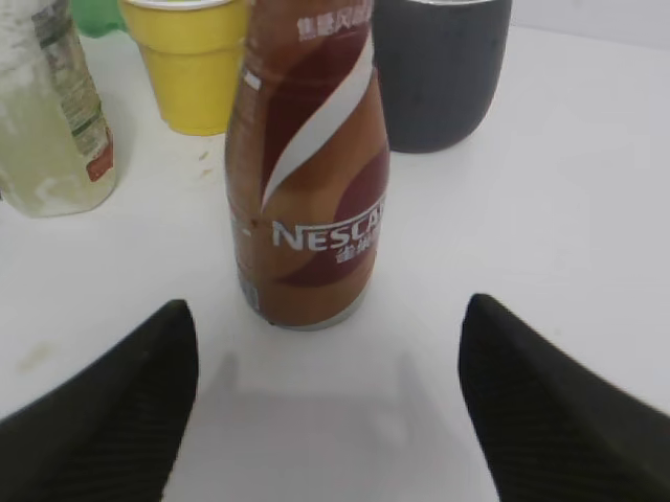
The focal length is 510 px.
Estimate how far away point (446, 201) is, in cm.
25.8
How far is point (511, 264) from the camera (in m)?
0.233
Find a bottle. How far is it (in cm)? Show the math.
Location: (309, 188)
Endpoints: (225, 165), (388, 165)
Size in pixels = 388 - 225 = 163 px
Physical size ≈ 5.1 cm
Depth = focal length · physical size / size in pixels = 510 · 5.1 / 163 = 16.0 cm
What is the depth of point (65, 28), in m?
0.194
